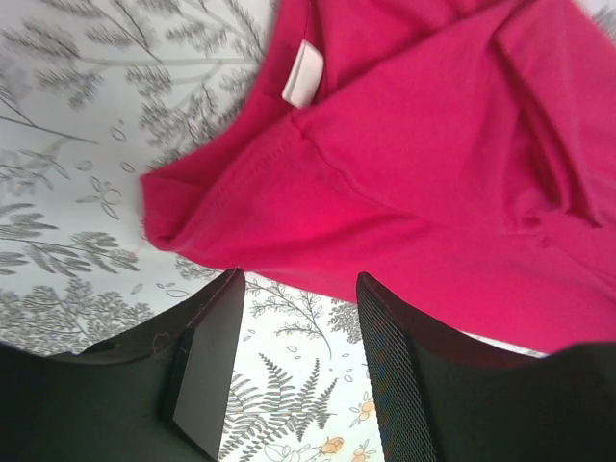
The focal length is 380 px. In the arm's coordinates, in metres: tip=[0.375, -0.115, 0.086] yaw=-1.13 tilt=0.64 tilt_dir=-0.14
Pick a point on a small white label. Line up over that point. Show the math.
Small white label: at (306, 72)
Spot straight below the gripper: (256, 232)
Gap right in the image ≈ 0.026 m
Gap up in the image ≈ 0.078 m
Image right, in the arm's axes = (cos(yaw), sin(yaw)) = (cos(-1.13), sin(-1.13)) = (0.427, -0.904)
Image up, in the arm's axes = (-sin(yaw), cos(yaw)) = (0.904, 0.427)
Move = gap right * image right + gap up * image up = 0.026 * (0.427, -0.904) + 0.078 * (0.904, 0.427) = (0.082, 0.010) m
Target = tip + move = (0.375, -0.115) + (0.082, 0.010) = (0.457, -0.105) m
Length of the move = sqrt(0.082^2 + 0.010^2) = 0.083 m
Lined up already (within 0.02 m)? 0.083 >= 0.02, so no
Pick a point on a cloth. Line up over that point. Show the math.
Cloth: at (446, 168)
Spot straight below the gripper: (256, 232)
Gap right in the image ≈ 0.116 m
Gap up in the image ≈ 0.027 m
Image right, in the arm's axes = (cos(yaw), sin(yaw)) = (cos(-1.13), sin(-1.13)) = (0.427, -0.904)
Image up, in the arm's axes = (-sin(yaw), cos(yaw)) = (0.904, 0.427)
Move = gap right * image right + gap up * image up = 0.116 * (0.427, -0.904) + 0.027 * (0.904, 0.427) = (0.074, -0.093) m
Target = tip + move = (0.375, -0.115) + (0.074, -0.093) = (0.449, -0.208) m
Length of the move = sqrt(0.074^2 + (-0.093)^2) = 0.119 m
Lined up already (within 0.02 m)? 0.119 >= 0.02, so no
